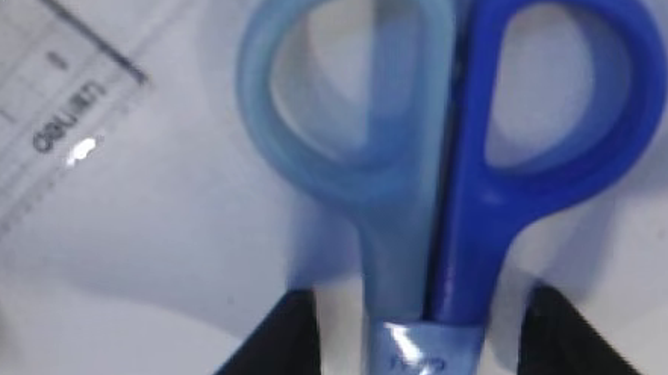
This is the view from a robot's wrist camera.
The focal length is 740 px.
The blue scissors at (443,200) is located 1.1 inches from the end effector's fingertips.
